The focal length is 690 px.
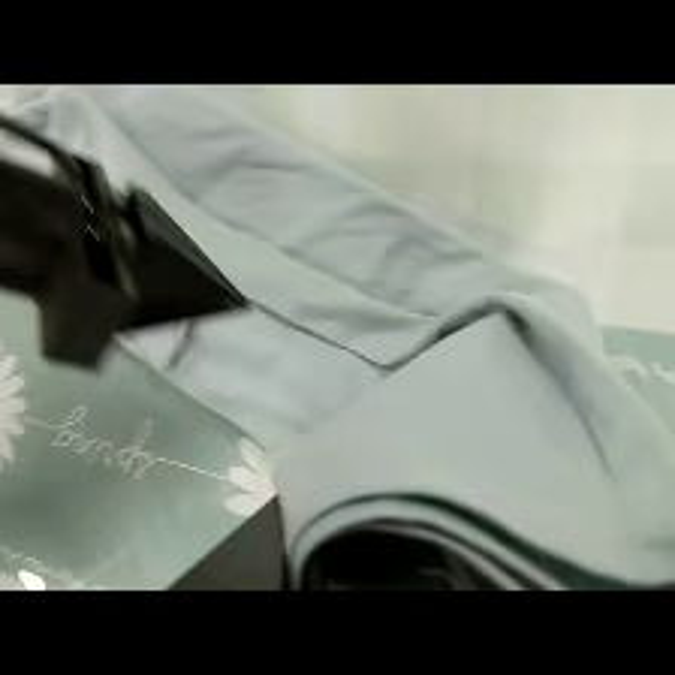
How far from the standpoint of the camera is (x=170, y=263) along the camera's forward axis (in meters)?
0.326

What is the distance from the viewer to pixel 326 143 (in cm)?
43.5

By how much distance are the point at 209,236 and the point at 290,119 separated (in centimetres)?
9.5

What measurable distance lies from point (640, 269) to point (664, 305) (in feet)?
0.071

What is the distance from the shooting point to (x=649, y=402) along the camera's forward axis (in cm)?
34.7

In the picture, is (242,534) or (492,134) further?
(492,134)

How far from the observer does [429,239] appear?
0.405 meters

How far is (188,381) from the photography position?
1.546 ft

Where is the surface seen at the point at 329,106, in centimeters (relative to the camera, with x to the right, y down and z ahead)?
(2.3, -16.8, 43.4)

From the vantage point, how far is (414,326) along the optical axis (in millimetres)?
408

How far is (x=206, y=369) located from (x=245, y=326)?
3.9 cm

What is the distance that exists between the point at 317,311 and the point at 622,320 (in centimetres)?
17.4

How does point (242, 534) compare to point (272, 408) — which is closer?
point (242, 534)

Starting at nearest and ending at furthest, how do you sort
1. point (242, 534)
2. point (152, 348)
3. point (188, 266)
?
1. point (242, 534)
2. point (188, 266)
3. point (152, 348)

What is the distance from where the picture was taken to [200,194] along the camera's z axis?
0.488 meters

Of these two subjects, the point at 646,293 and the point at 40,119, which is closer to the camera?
the point at 646,293

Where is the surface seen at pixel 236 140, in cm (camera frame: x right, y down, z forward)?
(-3.8, -16.0, 47.0)

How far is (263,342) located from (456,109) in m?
0.182

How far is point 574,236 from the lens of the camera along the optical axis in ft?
1.205

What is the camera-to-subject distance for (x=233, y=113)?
470mm

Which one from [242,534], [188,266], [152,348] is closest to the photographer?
[242,534]

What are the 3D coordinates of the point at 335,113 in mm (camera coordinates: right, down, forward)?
(27, -164, 432)

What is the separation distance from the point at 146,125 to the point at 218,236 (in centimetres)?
11.0
